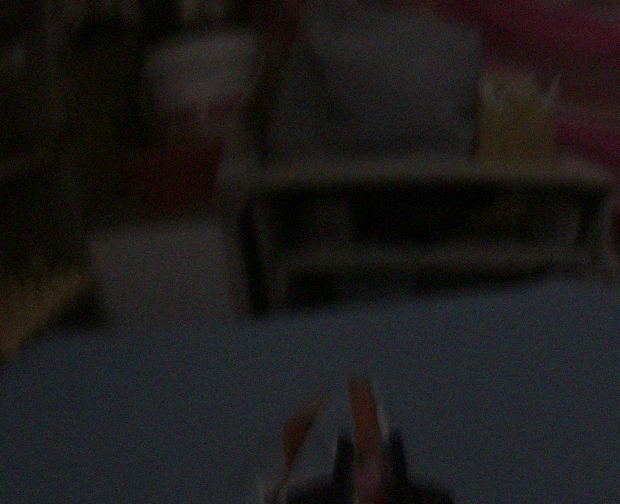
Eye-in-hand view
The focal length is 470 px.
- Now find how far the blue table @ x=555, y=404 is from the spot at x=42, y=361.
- Somewhere around 51.6 cm.
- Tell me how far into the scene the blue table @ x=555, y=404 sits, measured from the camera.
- 30.3 cm, roughly.
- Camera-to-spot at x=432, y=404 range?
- 32.9 cm from the camera.
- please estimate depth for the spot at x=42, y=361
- Roughly 45.7 cm from the viewpoint.
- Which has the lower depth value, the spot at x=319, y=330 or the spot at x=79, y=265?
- The spot at x=319, y=330 is nearer.
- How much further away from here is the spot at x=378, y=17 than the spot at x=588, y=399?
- Looks like 62.2 cm.
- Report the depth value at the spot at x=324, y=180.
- 92.7 cm from the camera.
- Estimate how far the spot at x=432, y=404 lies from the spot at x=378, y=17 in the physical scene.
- Around 86.7 cm.
